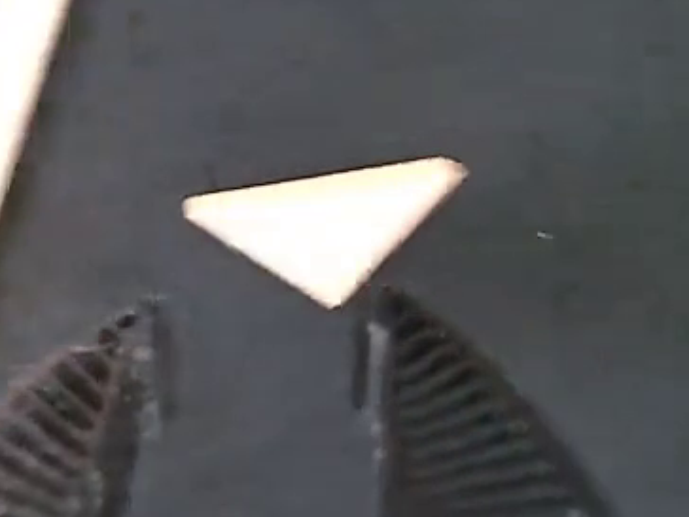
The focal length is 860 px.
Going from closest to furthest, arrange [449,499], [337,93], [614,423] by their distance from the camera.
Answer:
[449,499], [337,93], [614,423]

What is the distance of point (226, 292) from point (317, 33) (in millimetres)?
54

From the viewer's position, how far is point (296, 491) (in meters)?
0.194

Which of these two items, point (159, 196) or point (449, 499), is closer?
point (449, 499)

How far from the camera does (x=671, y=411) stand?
7.95 inches

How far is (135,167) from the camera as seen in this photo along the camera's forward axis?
6.14 inches

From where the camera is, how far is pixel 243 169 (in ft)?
0.526

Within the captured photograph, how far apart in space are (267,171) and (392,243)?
0.029 m

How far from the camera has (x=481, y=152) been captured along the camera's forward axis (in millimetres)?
167

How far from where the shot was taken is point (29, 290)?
0.162 m

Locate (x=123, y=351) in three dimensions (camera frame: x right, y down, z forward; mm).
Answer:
(-30, 13, 116)

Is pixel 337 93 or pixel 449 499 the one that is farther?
pixel 337 93

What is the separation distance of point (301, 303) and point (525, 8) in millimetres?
70

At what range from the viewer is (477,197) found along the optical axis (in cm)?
17.1

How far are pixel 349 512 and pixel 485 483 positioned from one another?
109 mm

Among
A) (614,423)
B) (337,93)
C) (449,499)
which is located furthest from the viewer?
(614,423)

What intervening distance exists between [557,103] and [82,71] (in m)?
0.088

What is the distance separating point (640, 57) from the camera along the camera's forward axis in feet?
0.542

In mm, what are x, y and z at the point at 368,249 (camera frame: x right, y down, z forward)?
(5, -2, 172)

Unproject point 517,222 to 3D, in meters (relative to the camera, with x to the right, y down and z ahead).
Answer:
(0.034, -0.007, 0.175)

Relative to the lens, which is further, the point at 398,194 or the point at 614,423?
the point at 614,423

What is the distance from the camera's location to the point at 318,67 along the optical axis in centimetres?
15.4
